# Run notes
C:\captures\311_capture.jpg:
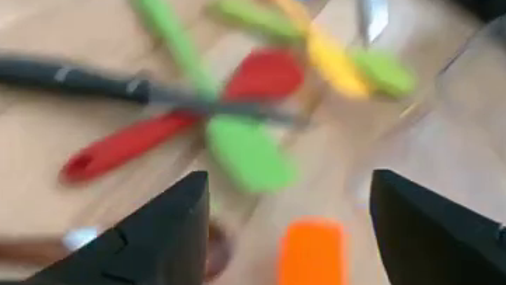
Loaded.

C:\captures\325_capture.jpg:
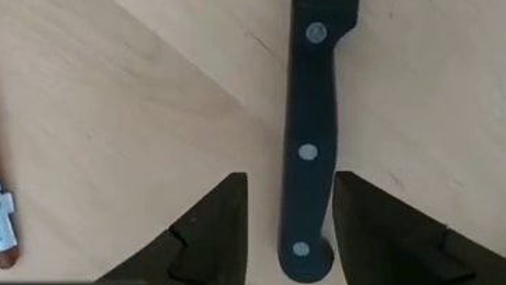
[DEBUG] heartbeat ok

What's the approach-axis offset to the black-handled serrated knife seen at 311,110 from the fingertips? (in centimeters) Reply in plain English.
Estimated 4.7 centimetres.
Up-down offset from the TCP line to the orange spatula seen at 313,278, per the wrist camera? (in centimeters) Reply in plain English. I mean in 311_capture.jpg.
10.7 centimetres down relative to the gripper axis.
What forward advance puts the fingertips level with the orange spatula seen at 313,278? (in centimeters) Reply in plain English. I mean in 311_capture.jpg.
The orange spatula seen at 313,278: 9.2 centimetres.
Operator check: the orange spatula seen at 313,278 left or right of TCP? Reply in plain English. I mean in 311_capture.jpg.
It's right for the orange spatula seen at 313,278.
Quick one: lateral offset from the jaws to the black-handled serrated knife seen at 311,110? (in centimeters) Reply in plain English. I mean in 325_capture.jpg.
Probably 1.2 centimetres to the right.
